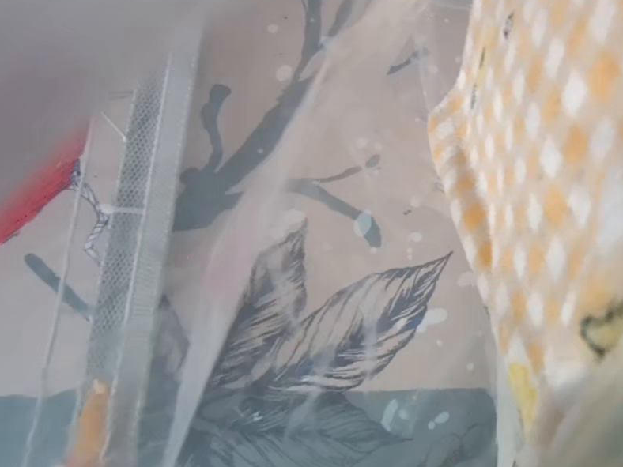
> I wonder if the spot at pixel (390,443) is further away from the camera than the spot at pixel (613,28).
Yes.
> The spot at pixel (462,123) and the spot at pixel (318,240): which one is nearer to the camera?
The spot at pixel (462,123).
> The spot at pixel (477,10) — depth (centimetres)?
~29.3 centimeters.
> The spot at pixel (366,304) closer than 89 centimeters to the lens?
Yes.
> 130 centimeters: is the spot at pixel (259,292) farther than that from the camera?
No.
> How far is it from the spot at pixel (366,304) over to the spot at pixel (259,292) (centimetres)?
~11.0 centimeters.
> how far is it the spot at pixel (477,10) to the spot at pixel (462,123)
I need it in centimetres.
~6.2 centimeters.
